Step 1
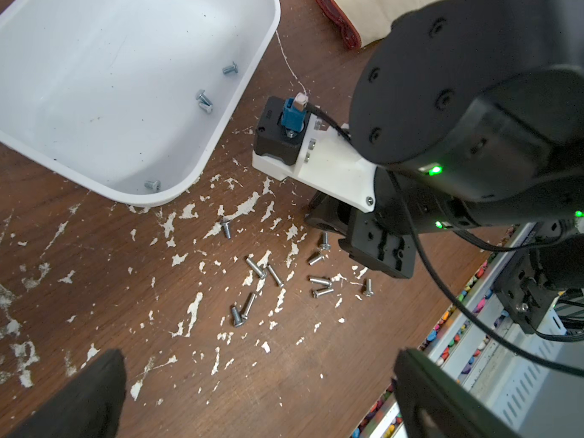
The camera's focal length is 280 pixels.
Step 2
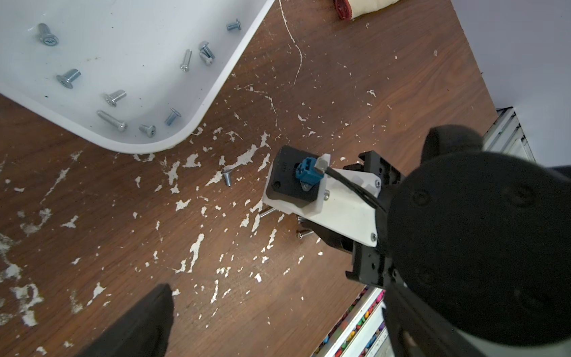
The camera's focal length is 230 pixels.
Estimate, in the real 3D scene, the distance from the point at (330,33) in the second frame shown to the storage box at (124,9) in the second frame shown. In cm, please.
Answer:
It's about 25.0cm.
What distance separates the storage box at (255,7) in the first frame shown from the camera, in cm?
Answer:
The camera is 27.1cm from the storage box at (255,7) in the first frame shown.
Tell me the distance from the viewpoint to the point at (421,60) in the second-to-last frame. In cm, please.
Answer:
I'd say 9.9cm.
